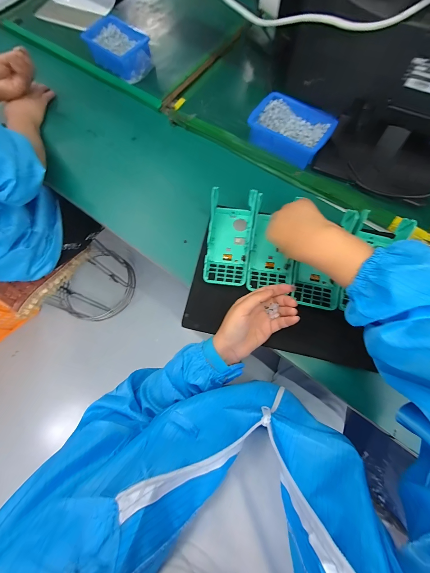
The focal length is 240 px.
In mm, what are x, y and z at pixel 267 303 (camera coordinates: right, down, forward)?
(84, 27, 388)

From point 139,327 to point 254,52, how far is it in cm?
110.1

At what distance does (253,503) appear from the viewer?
0.738 feet

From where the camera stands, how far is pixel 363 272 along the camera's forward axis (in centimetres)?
25.8

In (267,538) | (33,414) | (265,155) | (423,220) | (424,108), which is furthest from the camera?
(33,414)

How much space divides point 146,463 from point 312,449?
179 millimetres

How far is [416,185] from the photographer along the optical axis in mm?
448

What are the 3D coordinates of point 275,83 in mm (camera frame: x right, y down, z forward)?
(125, -421, 497)

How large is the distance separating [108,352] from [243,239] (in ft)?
3.451

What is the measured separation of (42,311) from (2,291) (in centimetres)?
53.4

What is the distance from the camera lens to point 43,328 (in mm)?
1168

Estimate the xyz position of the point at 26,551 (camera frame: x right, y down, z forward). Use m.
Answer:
(-0.133, 0.187, 0.169)

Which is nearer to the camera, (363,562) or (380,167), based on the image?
(363,562)

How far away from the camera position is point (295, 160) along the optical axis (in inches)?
18.95

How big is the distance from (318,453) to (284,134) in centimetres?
52.5

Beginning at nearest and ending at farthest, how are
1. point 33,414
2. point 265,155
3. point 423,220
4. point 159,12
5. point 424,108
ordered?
point 424,108, point 423,220, point 265,155, point 159,12, point 33,414

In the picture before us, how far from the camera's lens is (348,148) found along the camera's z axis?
454 millimetres

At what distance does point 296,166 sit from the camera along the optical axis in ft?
1.591

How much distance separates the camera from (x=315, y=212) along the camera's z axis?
12.41 inches

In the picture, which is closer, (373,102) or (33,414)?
(373,102)

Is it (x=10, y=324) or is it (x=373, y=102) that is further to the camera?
(x=10, y=324)

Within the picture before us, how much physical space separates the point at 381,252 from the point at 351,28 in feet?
1.146

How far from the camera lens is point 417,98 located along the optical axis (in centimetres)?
36.6
